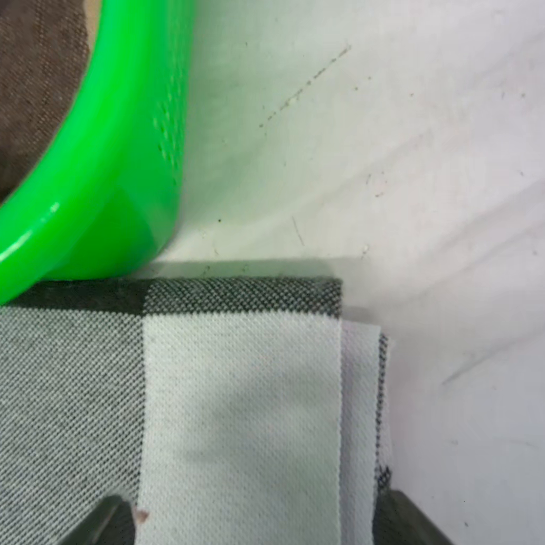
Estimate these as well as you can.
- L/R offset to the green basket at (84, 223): 0.035 m to the left
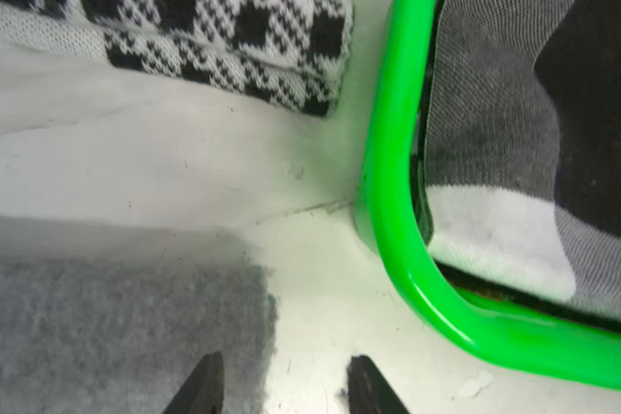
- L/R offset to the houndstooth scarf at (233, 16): 0.029 m to the left
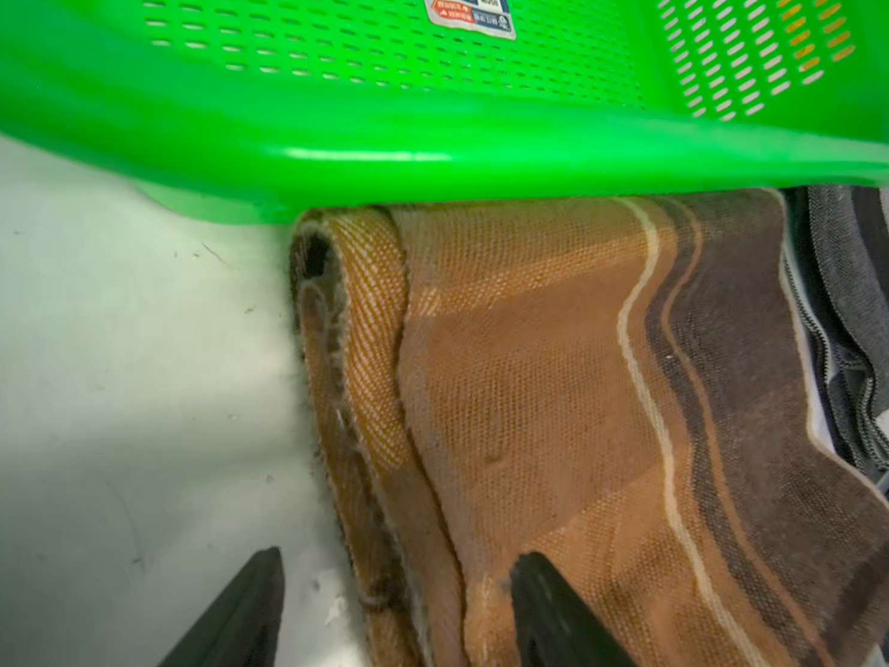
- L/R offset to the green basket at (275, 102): 0.019 m to the left
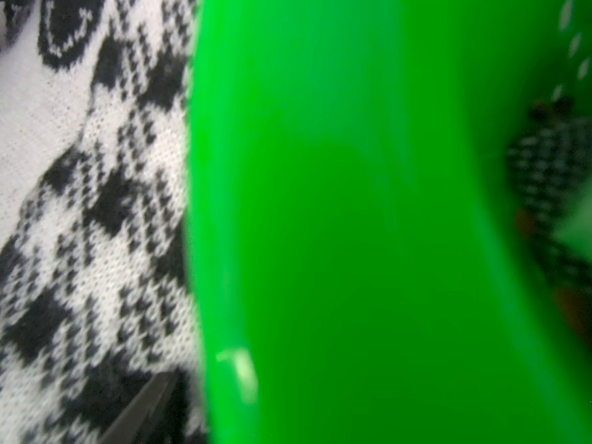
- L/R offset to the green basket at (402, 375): 0.017 m to the right
